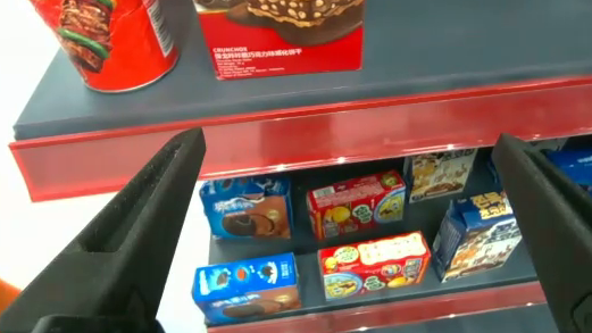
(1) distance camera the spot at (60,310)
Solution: Roughly 7.0 cm.
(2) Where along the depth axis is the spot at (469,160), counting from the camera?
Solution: Roughly 58.1 cm.
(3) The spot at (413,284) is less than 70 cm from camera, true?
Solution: Yes.
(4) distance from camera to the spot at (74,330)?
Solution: Roughly 6.6 cm.
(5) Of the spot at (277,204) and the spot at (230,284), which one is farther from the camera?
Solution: The spot at (277,204).
